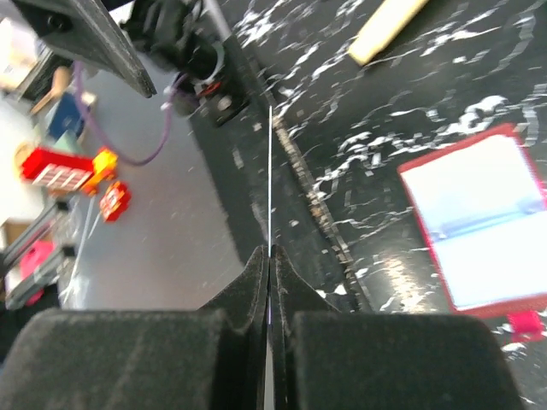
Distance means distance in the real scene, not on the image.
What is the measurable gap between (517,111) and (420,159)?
0.090m

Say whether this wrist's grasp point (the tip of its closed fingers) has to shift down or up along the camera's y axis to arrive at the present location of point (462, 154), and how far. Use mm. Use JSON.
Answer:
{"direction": "up", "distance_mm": 71}

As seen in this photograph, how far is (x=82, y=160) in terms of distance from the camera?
0.615m

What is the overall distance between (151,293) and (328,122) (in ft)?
1.267

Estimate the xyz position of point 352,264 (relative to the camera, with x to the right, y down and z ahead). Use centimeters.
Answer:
(8.6, 6.1, 36.8)

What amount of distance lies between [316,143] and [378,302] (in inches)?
7.70

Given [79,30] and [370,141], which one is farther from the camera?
[370,141]

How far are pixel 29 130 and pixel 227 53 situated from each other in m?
2.589

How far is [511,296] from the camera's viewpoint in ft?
0.922

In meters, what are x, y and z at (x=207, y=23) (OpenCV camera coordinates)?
(-0.108, -0.300, 0.538)

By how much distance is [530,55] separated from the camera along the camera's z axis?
30.1 centimetres

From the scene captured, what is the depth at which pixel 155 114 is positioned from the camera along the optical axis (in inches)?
23.32

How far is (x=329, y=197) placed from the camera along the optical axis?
391 mm

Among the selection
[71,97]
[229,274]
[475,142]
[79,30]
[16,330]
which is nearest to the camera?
[79,30]

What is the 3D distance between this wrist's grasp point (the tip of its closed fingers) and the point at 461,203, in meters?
0.241

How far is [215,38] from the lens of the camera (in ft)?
1.720

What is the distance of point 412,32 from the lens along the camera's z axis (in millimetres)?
361

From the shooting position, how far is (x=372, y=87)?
379mm

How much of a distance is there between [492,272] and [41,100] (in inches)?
40.55

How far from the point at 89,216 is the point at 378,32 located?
61.5cm

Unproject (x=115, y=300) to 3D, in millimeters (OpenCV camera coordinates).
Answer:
(-283, 164, 596)

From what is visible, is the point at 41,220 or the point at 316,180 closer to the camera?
the point at 316,180

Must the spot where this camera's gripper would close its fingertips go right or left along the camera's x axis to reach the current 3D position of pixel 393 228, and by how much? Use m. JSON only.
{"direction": "right", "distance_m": 0.126}

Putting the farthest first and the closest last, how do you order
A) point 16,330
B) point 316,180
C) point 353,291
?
point 16,330
point 316,180
point 353,291

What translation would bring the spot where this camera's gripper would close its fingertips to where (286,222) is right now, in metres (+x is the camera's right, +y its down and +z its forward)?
(0.018, -0.002, 0.273)

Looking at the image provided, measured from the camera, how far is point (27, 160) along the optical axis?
55.7cm

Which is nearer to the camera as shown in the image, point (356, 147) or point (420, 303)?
point (420, 303)
